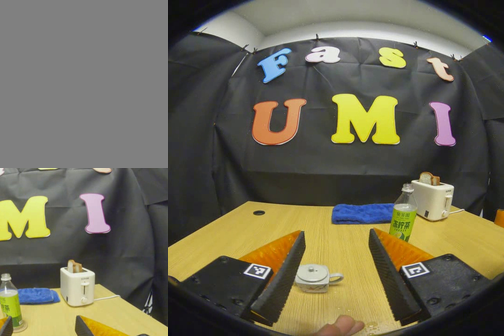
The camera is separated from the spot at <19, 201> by 70.3 cm.
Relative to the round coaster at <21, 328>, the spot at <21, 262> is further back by 38.5 cm.
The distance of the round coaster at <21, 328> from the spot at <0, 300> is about 13.4 cm.
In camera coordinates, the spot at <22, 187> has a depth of 71.4 cm.
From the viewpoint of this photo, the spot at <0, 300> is 27.1 cm away.
